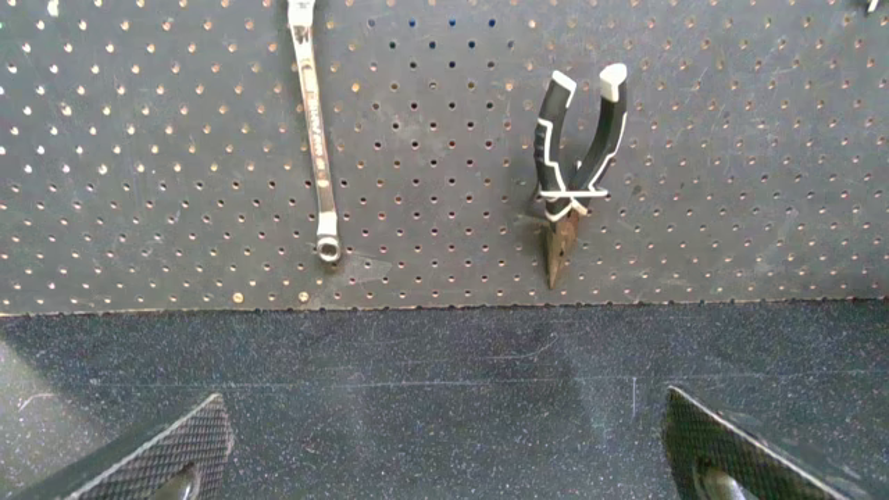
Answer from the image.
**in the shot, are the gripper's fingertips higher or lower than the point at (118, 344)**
lower

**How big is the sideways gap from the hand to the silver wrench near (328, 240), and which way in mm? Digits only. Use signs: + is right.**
-92

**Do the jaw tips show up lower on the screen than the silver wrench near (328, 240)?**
yes

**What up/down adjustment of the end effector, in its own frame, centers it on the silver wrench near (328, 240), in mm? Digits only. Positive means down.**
66

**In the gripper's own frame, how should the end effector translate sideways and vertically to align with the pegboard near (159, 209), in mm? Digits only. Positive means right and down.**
(-219, 45)

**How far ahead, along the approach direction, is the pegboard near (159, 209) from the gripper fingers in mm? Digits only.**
225

